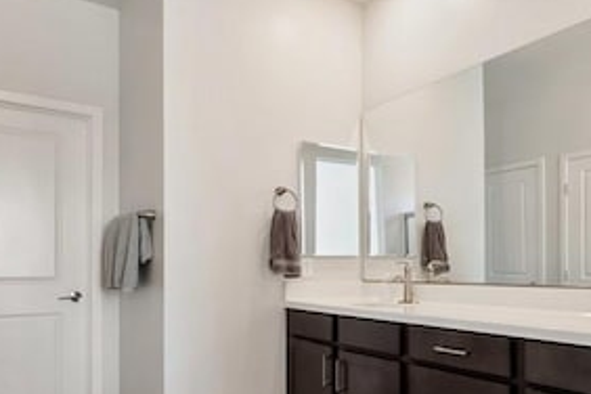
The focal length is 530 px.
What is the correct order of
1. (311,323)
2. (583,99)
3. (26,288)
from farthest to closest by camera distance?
(26,288) → (311,323) → (583,99)

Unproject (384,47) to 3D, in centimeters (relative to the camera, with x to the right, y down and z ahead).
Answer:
(54, -85, 318)

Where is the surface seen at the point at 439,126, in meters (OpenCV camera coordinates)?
(0.76, -0.35, 2.75)

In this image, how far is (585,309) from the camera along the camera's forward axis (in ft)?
6.26

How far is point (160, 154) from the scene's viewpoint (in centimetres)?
273

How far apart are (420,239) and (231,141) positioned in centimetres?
112

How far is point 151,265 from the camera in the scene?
9.29 ft

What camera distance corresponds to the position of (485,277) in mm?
2362

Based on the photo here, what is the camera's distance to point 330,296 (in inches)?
118

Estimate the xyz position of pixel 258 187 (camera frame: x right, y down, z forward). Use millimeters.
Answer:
(-177, -32, 2914)

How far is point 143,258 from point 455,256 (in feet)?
5.31

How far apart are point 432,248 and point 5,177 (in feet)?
7.96

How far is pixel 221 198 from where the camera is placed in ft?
9.19

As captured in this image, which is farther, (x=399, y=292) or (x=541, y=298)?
(x=399, y=292)

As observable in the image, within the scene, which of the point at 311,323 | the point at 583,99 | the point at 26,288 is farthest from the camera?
the point at 26,288

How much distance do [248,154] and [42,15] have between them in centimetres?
154

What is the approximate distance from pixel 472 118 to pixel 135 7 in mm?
2009

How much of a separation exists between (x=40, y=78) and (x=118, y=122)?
458mm

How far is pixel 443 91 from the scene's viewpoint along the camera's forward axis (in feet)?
8.93

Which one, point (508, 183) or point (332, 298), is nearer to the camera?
point (508, 183)

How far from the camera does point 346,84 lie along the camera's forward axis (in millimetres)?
3279

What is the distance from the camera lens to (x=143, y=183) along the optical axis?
2.99m
